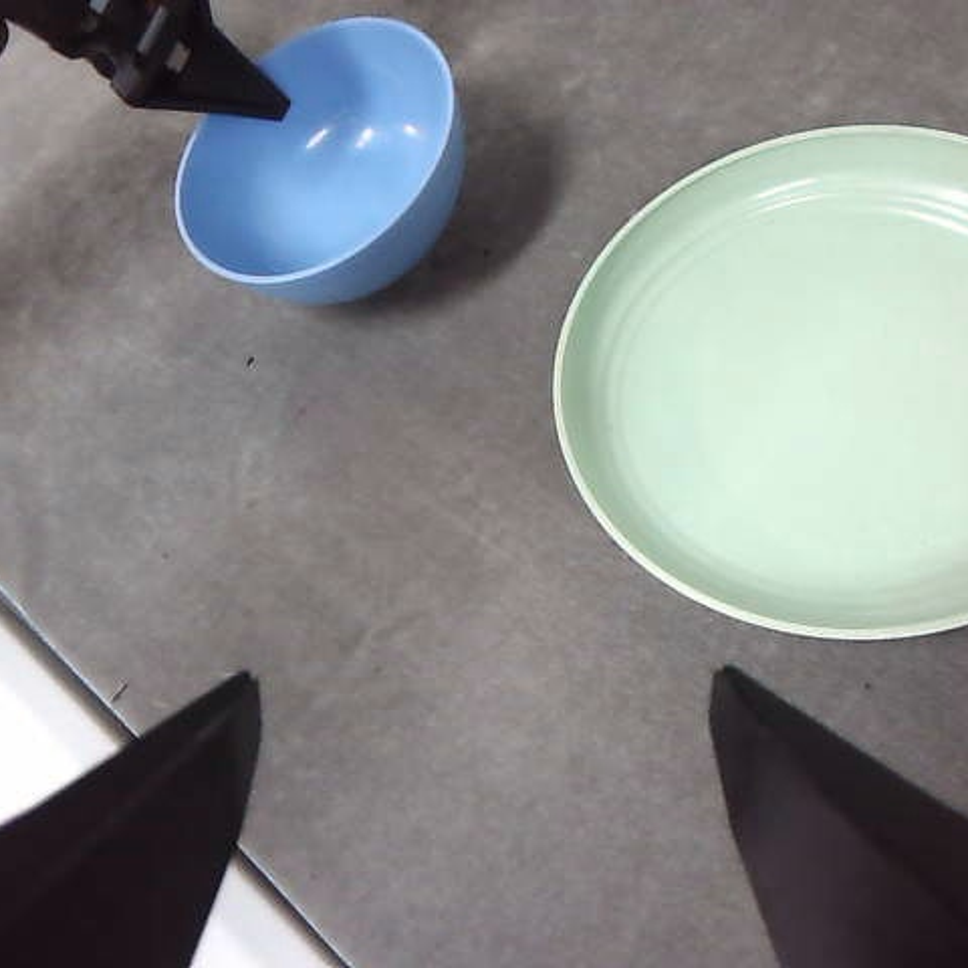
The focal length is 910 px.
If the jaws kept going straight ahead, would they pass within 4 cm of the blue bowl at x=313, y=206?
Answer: no
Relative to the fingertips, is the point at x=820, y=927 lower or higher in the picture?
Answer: lower
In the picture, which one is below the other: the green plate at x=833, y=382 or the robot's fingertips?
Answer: the robot's fingertips
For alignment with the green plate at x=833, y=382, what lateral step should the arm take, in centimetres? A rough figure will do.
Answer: right 13 cm
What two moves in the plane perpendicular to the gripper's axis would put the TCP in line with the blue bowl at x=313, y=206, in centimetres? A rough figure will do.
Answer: left 8 cm / up 4 cm
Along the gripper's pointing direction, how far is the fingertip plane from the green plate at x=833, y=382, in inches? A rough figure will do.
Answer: 9 in
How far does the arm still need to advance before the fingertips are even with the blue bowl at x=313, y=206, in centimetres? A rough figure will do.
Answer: 36 cm
